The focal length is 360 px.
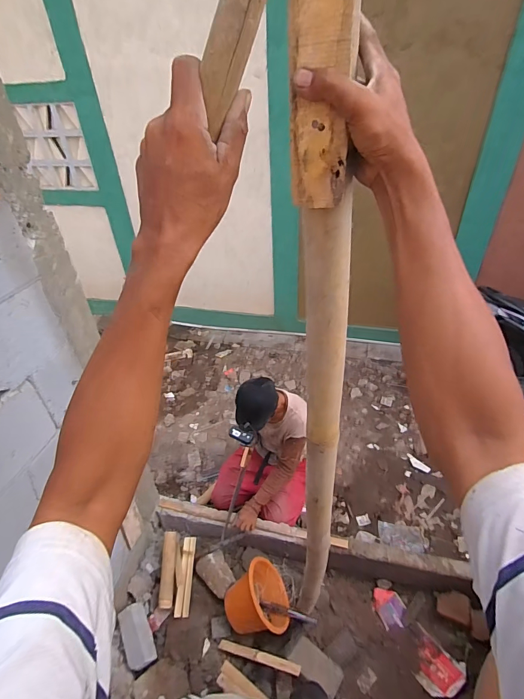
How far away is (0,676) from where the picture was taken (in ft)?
0.672

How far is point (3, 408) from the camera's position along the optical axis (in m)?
0.860

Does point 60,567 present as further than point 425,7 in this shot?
No

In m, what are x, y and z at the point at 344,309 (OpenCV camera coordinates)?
(0.116, -0.056, 0.510)

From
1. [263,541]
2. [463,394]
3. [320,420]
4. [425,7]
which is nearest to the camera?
[463,394]

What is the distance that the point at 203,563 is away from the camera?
1557 millimetres

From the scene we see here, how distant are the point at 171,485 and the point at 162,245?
207.9cm

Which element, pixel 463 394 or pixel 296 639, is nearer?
pixel 463 394

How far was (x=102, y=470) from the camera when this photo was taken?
1.031 ft

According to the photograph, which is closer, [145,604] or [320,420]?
[320,420]

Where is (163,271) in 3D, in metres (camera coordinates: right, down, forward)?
(-0.080, -0.063, 0.297)

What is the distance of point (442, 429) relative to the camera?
0.312 metres

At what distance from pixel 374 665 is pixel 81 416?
1600 millimetres

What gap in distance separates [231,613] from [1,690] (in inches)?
57.27

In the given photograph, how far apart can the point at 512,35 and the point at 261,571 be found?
9.265 ft

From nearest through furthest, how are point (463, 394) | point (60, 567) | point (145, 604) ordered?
1. point (60, 567)
2. point (463, 394)
3. point (145, 604)

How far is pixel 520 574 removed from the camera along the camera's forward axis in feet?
0.727

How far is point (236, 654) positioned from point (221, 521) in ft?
1.502

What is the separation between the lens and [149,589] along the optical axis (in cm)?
150.7

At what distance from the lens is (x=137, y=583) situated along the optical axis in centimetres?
151.0

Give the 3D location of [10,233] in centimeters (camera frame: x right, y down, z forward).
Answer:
(-57.7, -26.5, 83.2)

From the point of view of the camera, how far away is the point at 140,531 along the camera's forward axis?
5.034ft

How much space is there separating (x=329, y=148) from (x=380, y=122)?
0.166ft
